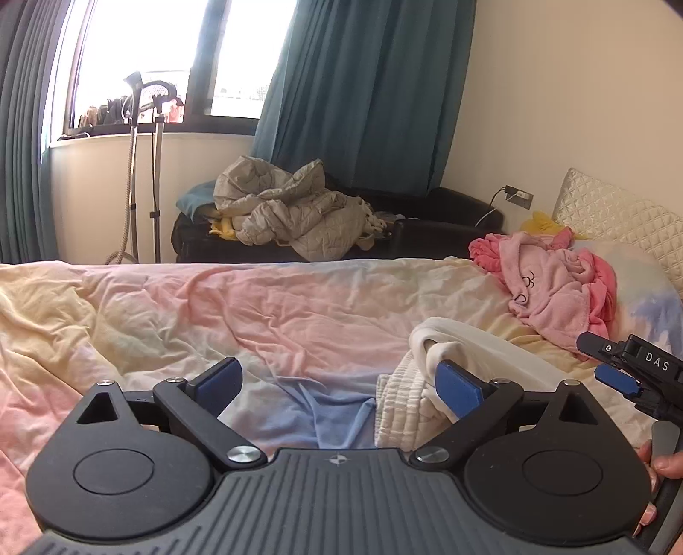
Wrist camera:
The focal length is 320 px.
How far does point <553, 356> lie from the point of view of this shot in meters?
0.556 m.
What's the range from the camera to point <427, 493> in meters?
0.049 m.
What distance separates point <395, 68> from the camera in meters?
1.545 m.
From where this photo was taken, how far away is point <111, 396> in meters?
0.074 m.
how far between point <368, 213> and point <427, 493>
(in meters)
1.548 m.
